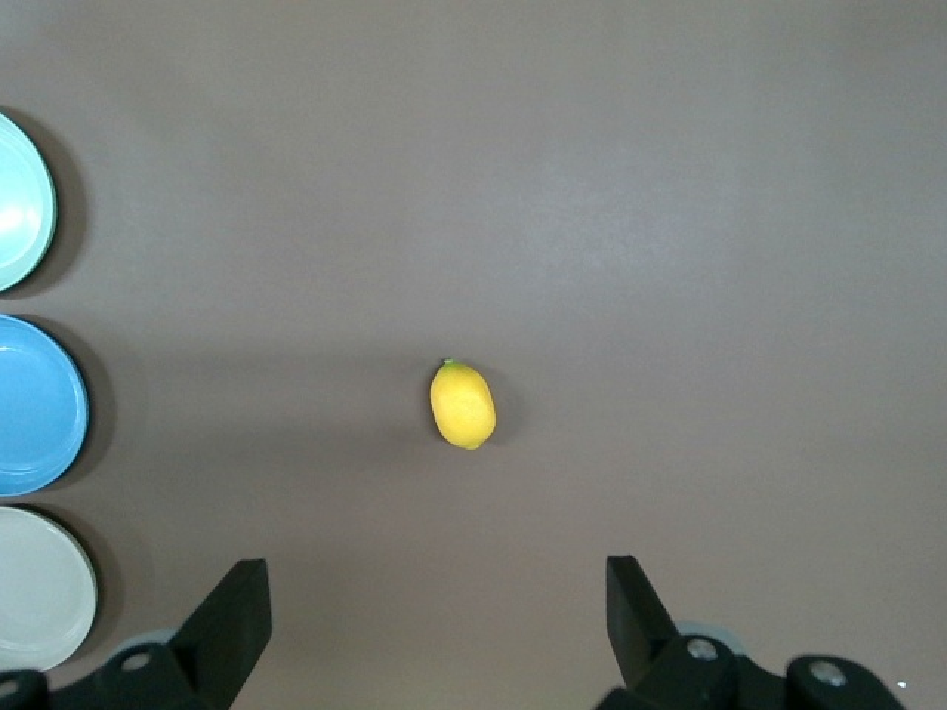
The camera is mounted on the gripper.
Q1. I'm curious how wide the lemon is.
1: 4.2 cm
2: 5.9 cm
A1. 2

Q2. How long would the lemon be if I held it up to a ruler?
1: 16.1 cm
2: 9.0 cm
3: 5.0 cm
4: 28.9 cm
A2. 2

